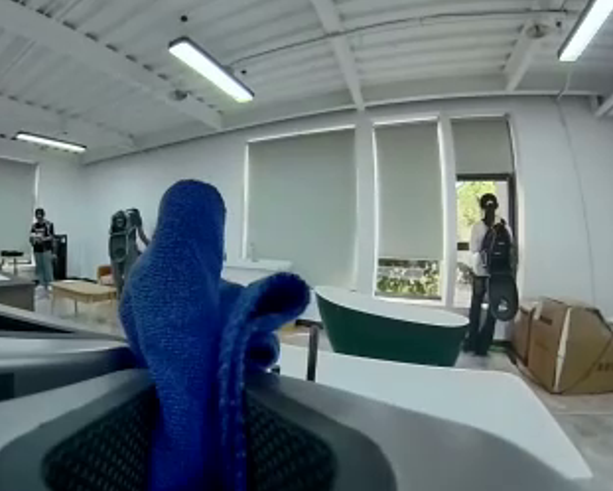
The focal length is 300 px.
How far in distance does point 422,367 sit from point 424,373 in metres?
0.06

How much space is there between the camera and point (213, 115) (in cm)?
365.4

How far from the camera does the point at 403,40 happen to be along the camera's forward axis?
2.50 meters

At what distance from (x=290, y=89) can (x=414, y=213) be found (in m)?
2.06

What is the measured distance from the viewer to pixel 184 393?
0.09 metres

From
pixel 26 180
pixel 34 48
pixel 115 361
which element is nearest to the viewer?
pixel 115 361

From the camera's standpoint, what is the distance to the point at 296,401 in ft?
0.28

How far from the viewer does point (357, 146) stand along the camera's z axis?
3743 mm

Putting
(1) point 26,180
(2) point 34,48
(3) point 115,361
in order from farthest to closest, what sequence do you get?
1. (1) point 26,180
2. (2) point 34,48
3. (3) point 115,361

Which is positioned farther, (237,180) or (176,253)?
(237,180)

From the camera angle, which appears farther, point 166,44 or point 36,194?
point 36,194

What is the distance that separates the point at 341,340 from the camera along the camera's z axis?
2.38 m

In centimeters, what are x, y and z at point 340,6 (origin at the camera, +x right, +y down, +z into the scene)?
(39.0, -181.2, 203.2)

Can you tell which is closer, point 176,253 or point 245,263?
point 176,253

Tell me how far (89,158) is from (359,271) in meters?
4.81

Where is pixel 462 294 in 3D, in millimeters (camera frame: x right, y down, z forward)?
(1830, 566, 3581)

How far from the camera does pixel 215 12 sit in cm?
188.6

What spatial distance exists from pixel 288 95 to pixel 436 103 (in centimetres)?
176.8

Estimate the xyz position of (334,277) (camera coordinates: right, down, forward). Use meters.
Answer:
(0.353, 0.399, 3.950)

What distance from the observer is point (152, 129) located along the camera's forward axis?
4.06m

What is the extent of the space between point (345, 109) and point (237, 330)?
4041 mm

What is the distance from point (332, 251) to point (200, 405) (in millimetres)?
3866

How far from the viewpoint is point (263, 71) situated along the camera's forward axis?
288.3 cm
